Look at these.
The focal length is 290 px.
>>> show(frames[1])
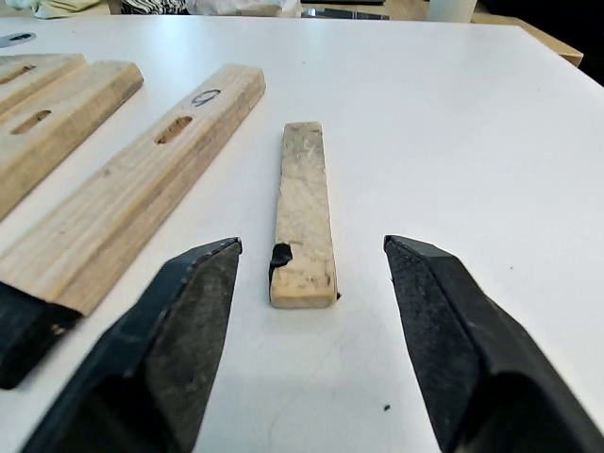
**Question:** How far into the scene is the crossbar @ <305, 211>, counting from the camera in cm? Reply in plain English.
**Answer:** Maybe 13.8 centimeters.

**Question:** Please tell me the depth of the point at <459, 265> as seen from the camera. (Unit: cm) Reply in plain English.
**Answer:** Somewhere near 7.0 centimeters.

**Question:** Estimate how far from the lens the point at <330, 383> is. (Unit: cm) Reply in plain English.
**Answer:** Roughly 9.5 centimeters from the viewpoint.

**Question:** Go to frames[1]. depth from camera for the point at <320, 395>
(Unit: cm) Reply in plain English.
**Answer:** The point at <320, 395> sits about 9.3 centimeters away.

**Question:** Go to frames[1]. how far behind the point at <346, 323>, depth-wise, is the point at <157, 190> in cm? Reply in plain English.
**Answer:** 3.3 centimeters farther.

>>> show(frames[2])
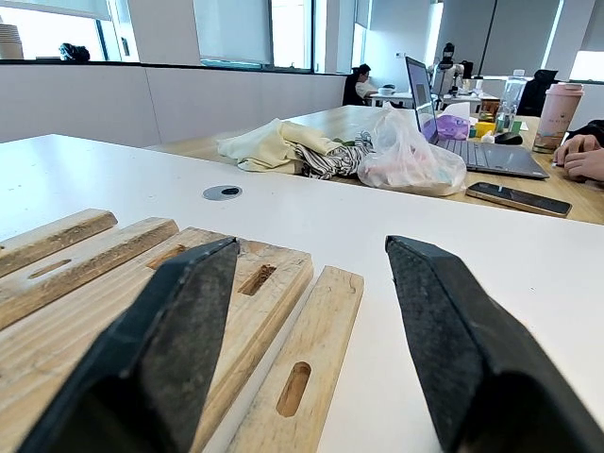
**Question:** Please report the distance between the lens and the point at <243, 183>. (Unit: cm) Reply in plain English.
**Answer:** 48.1 centimeters from the camera.

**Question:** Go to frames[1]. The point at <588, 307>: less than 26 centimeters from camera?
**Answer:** Yes.

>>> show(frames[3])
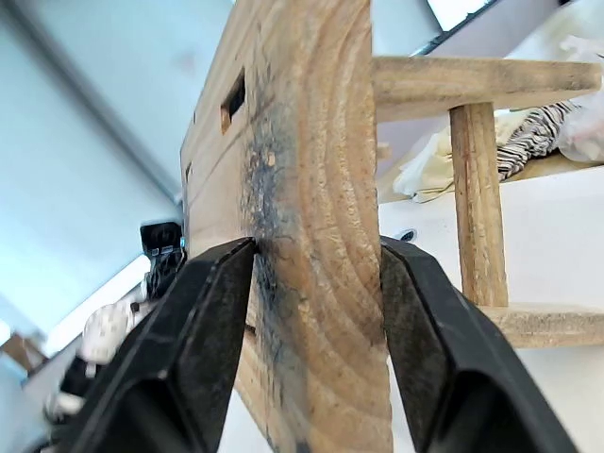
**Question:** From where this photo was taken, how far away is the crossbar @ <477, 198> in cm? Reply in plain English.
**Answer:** It's 15.3 centimeters away.

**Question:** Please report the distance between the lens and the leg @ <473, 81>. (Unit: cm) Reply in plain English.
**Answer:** I'd say 12.3 centimeters.

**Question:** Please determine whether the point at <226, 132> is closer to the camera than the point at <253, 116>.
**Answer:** No.

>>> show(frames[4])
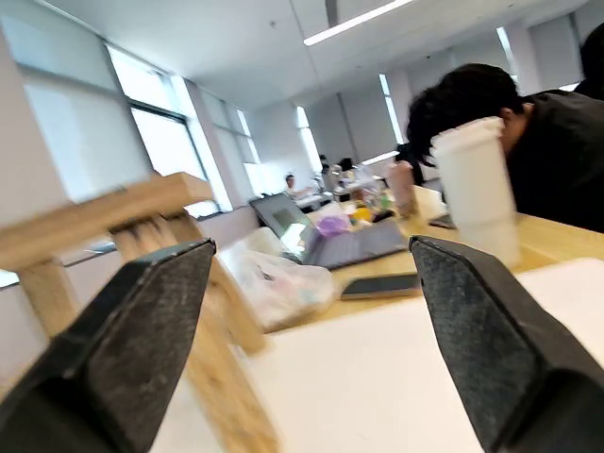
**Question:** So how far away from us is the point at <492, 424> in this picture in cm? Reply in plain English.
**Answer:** Looks like 6.1 centimeters.

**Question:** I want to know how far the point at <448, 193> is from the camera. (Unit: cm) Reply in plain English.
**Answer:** Roughly 43.3 centimeters from the viewpoint.

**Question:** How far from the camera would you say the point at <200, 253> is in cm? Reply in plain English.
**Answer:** Roughly 8.8 centimeters from the viewpoint.

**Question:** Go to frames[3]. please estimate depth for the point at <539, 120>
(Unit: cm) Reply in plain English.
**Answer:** Depth: 46.1 centimeters.

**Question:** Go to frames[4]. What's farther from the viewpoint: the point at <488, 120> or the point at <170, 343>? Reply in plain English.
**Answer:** The point at <488, 120>, by depth.

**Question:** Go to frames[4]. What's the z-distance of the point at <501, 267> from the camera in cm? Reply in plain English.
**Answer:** 6.6 centimeters from the camera.

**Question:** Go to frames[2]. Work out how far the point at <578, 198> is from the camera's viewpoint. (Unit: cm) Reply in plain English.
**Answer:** That's 46.5 centimeters.

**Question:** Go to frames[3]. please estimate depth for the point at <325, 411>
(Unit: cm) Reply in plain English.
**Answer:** Roughly 8.1 centimeters from the viewpoint.

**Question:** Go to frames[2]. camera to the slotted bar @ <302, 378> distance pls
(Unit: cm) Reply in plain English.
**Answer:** That's 15.0 centimeters.

